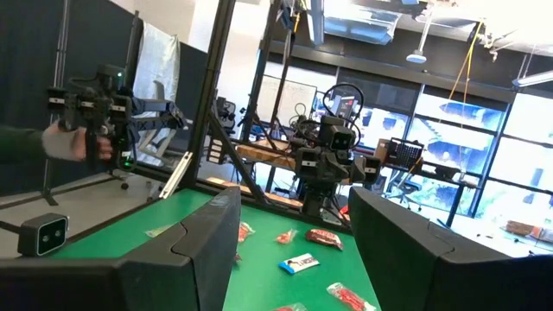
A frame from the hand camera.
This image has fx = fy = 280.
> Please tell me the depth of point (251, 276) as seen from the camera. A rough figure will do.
46 cm
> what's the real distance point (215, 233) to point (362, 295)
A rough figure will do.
49 cm
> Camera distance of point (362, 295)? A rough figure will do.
47 cm
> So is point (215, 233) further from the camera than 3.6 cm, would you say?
Yes
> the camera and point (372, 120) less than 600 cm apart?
Yes
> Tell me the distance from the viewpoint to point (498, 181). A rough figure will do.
341 cm
